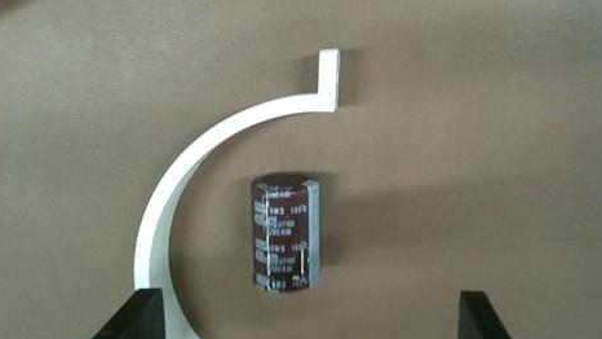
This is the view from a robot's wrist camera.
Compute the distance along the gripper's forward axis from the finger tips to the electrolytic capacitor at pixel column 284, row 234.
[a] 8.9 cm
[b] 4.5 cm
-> b
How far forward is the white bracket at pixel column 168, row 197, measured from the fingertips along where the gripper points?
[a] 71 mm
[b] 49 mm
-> b
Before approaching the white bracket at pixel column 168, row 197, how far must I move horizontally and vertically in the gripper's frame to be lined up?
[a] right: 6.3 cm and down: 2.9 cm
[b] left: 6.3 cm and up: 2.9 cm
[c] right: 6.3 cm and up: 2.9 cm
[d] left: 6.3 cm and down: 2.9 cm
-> b
